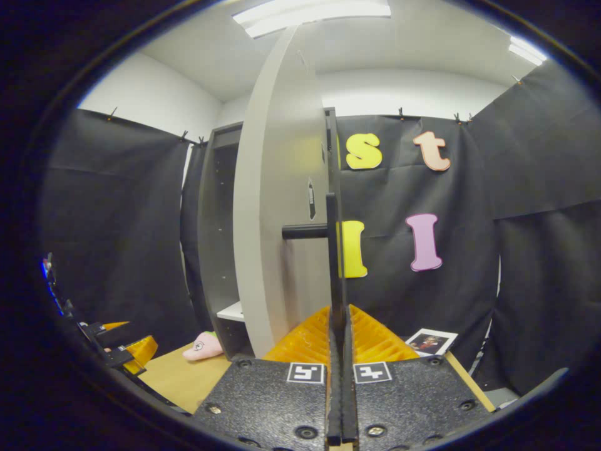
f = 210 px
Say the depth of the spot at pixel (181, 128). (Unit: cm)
149.4 centimetres

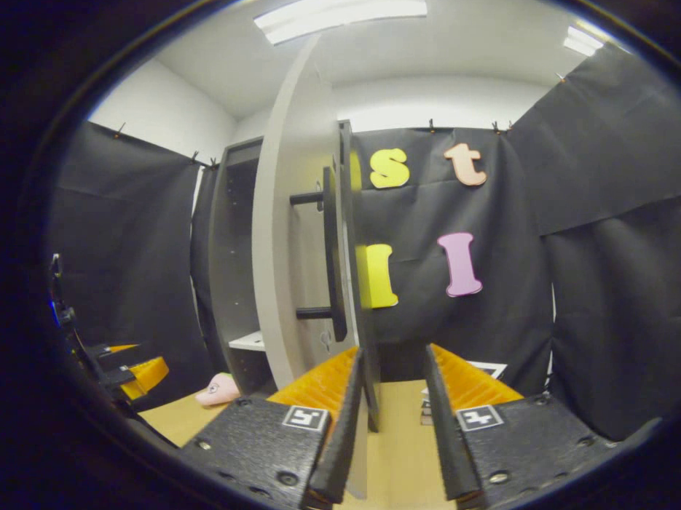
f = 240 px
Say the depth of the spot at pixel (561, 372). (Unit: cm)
59.2 centimetres

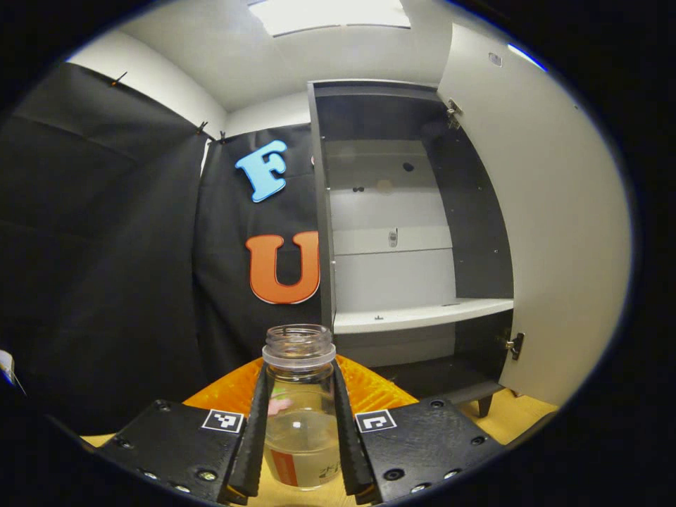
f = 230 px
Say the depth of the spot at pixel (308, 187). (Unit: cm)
90.2 centimetres

